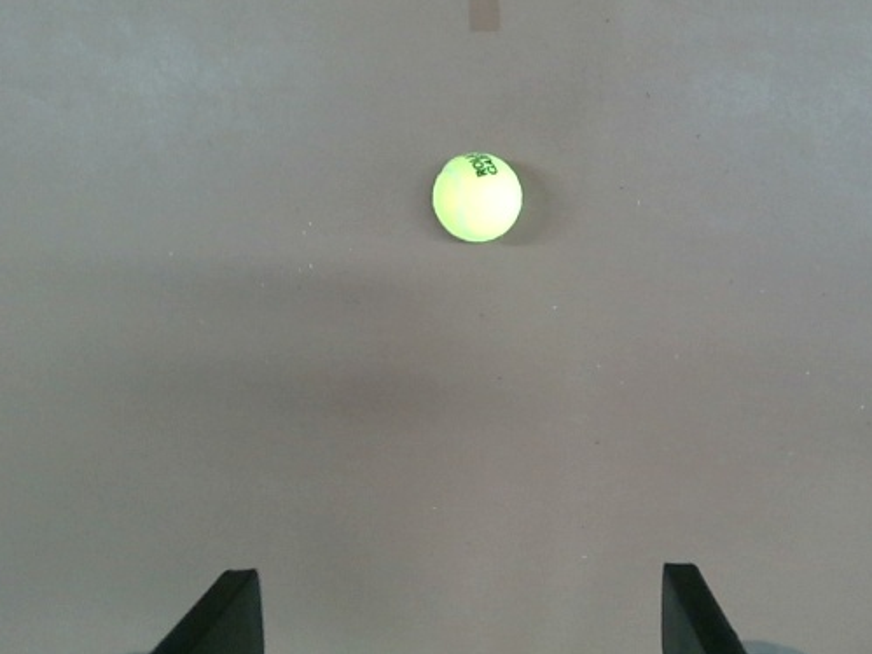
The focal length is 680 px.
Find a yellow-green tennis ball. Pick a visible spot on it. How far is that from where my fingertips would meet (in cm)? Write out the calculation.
Where the fingertips would meet: pixel (466, 581), depth ≈ 16.4 cm
Yellow-green tennis ball: pixel (477, 191), depth ≈ 49.6 cm
Forward = object depth - fingertip depth = 49.6 - 16.4 = 33.2 cm
Right of the fingertips ≈ -1.2 cm
Down from the fingertips ≈ -16.0 cm
Total distance = sqrt(forward^2 + right^2 + down^2) = sqrt(33.2^2 + (-1.2)^2 + (-16.0)^2) = 36.9 cm
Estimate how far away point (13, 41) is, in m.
0.565
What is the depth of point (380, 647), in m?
0.670
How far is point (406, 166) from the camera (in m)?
0.558
